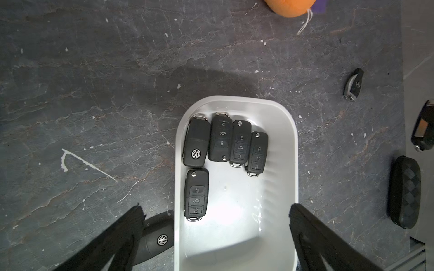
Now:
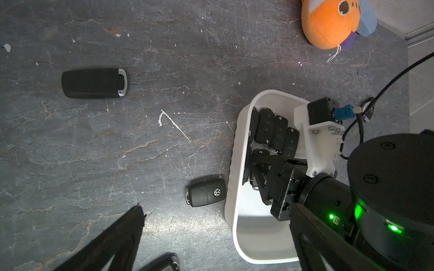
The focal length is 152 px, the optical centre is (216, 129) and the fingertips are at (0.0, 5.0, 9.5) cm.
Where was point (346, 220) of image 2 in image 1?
out of view
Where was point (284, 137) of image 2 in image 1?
[248, 146]
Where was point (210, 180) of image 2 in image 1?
[154, 223]
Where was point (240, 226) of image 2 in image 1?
[202, 265]
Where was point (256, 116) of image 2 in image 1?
[206, 128]
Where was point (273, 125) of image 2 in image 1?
[231, 135]
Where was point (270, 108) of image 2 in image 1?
[225, 113]
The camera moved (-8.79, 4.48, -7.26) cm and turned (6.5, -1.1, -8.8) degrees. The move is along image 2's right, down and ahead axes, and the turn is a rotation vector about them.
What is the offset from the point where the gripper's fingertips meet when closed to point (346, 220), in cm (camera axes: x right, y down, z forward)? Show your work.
Same point in image 1: out of view, so can't triangulate
Depth ≈ 13.9 cm
Right of the camera ≈ 12.0 cm
Down from the camera ≈ 7.8 cm
From the fingertips = (right, down, depth) - fingertips = (12.0, 7.8, 13.9) - (0.0, 5.0, 9.5) = (12.0, 2.8, 4.4) cm
Would closing now pinch that exact spot? no
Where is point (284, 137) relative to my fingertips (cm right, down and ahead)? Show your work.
Same point in image 1: (248, 146)
Lens distortion: small
Corrected for the turn = (248, 146) rotated by (-6.5, 1.1, 8.8) degrees = (247, 169)
Disparity in x = 247 - 284 = -37 px
Pixels from centre = 247 - 216 = 31 px
Depth = (focal length × move right - pixels from centre × move ahead) / disparity = (152 × (-8.79) - 31 × (-7.26)) / (-37) = (-1336.08 - (-225.06)) / (-37) = -1111.02 / (-37) = 30.0 cm
Right of the camera ≈ 13.4 cm
Down from the camera ≈ 1.4 cm
From the fingertips = (right, down, depth) - fingertips = (13.4, 1.4, 30.0) - (0.0, 5.0, 9.5) = (13.4, -3.6, 20.5) cm
Would closing now pinch that exact spot? no
